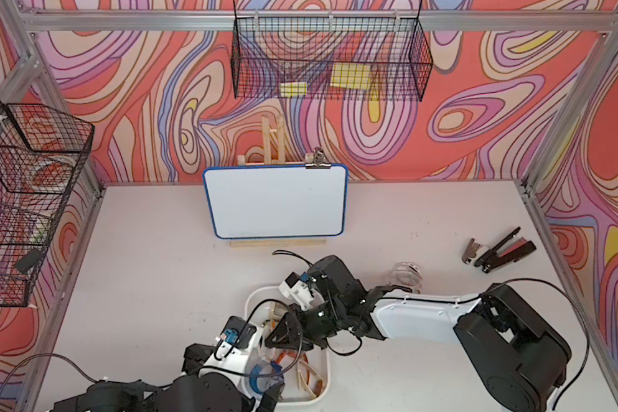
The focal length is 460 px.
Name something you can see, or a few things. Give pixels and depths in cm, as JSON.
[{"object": "black red pliers", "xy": [488, 258], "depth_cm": 104.5}, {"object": "white board blue rim", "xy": [243, 202], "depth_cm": 98.8}, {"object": "black binder clip", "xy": [318, 162], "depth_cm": 90.8}, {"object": "wooden board easel", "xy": [271, 142], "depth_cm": 90.6}, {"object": "yellow sticky note", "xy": [356, 76], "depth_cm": 91.3}]
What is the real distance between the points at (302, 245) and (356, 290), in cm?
31.4
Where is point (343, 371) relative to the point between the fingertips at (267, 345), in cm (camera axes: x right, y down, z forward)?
15.0, 6.2, 3.8
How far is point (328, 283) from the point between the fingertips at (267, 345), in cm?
21.1
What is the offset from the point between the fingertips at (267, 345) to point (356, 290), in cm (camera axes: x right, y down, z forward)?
15.6, -12.0, -10.9
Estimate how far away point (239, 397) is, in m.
0.480
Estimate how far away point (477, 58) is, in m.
1.004
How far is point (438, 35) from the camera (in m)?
0.965
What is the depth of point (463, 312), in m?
0.558
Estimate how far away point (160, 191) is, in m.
1.244
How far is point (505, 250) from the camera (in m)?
1.070
